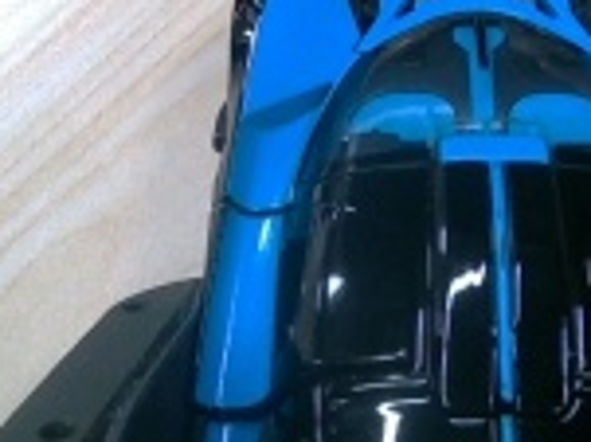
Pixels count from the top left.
**Let me know the depth of the car seen at (491, 205). (Unit: centimetres)**
7.4 centimetres

**The spot at pixel (162, 64) — depth in centimetres?**
14.8 centimetres

**i need the depth for the spot at pixel (385, 193)
(Unit: centimetres)**
7.8 centimetres

**From where this photo was taken, how far away is the spot at pixel (322, 166) in centimetres?**
8.7 centimetres

**distance from camera to the spot at pixel (252, 244) in centimetres?**
8.5 centimetres

**Is the spot at pixel (499, 13) nearer the camera than the spot at pixel (409, 318), or is it the reverse?**
The spot at pixel (409, 318)

**Depth of the spot at pixel (589, 170) from the viewer in centimetres?**
7.8 centimetres

